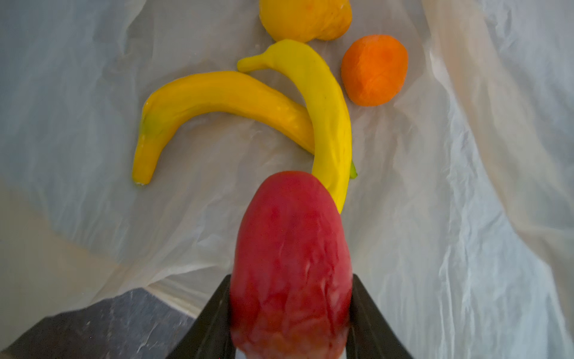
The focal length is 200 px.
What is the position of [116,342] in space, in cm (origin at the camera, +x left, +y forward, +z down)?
(13.6, 15.7, 12.4)

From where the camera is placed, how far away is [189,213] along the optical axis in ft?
0.562

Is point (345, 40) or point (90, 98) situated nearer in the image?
point (90, 98)

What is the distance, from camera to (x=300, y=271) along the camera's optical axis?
0.230ft

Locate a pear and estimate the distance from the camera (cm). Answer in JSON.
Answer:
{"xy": [305, 18], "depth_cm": 16.1}

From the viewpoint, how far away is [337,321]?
0.070m

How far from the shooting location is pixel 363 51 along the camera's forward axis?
0.179 meters

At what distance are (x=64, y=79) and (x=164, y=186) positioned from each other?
103 mm

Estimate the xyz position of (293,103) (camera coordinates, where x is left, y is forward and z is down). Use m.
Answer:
(-0.003, 0.169, -0.056)

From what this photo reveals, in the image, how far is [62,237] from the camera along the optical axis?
0.493 ft

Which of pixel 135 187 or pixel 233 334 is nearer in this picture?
pixel 233 334

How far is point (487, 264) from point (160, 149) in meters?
0.380

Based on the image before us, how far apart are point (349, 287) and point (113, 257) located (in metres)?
0.182

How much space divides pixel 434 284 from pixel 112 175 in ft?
1.100

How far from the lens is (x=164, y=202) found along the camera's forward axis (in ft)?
0.548

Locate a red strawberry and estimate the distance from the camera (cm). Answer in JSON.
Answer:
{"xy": [292, 242], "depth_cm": 7.4}

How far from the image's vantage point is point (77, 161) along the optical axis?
15.3cm

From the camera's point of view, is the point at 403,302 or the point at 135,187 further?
the point at 403,302

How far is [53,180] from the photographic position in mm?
150
